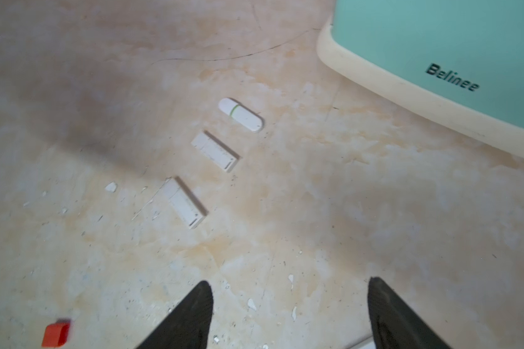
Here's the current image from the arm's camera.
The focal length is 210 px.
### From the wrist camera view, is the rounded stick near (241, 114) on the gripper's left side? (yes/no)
yes

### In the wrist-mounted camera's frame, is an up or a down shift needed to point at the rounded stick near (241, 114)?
up

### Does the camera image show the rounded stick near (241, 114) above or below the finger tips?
above

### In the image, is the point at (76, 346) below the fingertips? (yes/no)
yes

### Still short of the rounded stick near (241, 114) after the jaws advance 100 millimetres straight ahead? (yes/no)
yes

